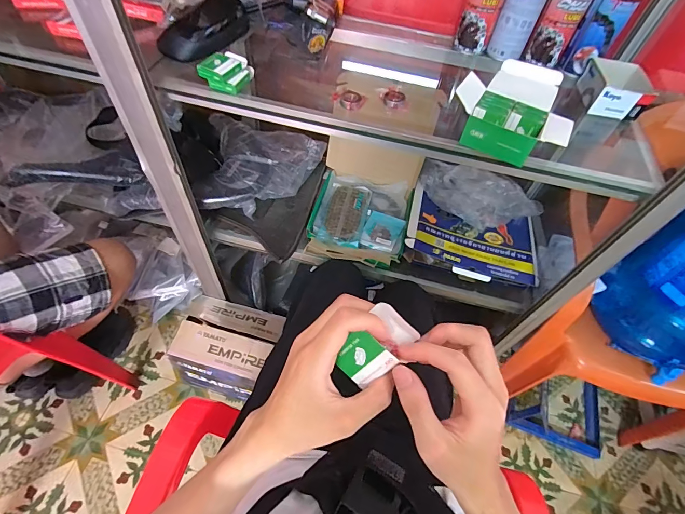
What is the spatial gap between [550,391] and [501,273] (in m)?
0.63

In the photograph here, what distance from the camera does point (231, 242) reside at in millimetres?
891

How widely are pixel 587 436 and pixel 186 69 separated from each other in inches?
53.78

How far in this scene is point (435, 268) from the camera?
0.82 m

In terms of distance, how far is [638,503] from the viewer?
3.178ft

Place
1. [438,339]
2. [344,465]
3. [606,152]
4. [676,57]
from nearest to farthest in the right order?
[438,339] < [344,465] < [676,57] < [606,152]

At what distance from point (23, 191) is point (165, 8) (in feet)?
1.72

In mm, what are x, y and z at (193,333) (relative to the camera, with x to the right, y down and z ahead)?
(-388, 199, 939)

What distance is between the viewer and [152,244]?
3.570 feet

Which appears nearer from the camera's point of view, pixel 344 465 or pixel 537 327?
pixel 344 465

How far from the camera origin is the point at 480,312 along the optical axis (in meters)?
1.02

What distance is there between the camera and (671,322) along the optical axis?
0.70 meters

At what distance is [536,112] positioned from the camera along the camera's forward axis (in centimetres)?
49.8

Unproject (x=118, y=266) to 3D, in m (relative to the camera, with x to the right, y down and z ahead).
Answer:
(-0.494, 0.021, 0.794)

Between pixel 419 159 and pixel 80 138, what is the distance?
32.30 inches

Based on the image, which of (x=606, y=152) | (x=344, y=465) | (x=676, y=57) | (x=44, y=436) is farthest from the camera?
(x=44, y=436)

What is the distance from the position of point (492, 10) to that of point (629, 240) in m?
0.44

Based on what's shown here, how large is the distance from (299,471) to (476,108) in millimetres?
532

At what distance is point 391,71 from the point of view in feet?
2.65

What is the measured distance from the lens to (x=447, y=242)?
2.632 ft

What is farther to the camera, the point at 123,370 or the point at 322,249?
the point at 123,370

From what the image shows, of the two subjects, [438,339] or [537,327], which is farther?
[537,327]

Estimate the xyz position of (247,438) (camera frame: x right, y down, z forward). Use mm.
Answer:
(-79, 152, 301)
